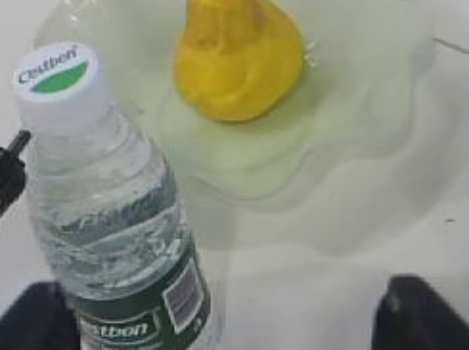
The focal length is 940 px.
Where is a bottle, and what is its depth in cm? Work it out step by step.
Position in the image: (104, 207)
Opposite edges: (41, 245), (177, 198)
Apparent size = √((177 − 41)² + (245 − 198)²) = 144 px
Real size ≈ 5.3 cm
Depth = focal length × real size / apparent size = 940 × 5.3 / 144 = 34.6 cm
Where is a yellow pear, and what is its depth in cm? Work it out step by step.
Position in the image: (242, 44)
Opposite edges: (180, 39), (302, 65)
Apparent size = √((302 − 180)² + (65 − 39)²) = 125 px
Real size ≈ 6.9 cm
Depth = focal length × real size / apparent size = 940 × 6.9 / 125 = 51.9 cm
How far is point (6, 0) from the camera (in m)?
0.664
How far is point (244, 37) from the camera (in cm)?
49.3
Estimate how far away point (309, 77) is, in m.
0.549
